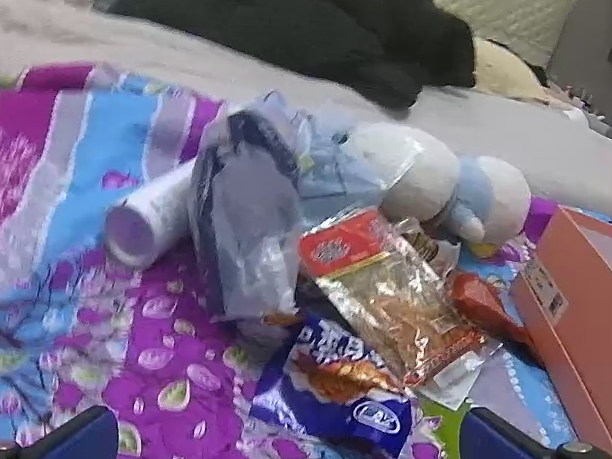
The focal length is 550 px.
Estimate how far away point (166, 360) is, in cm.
34.6
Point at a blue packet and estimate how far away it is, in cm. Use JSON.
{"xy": [336, 394], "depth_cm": 34.8}
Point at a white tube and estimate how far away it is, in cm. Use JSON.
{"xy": [146, 222], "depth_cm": 40.9}
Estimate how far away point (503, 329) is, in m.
0.46
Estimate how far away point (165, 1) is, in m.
0.79
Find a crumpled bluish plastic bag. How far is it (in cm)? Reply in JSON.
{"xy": [248, 222], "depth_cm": 36.9}
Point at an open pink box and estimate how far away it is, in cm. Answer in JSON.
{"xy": [570, 324], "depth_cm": 45.7}
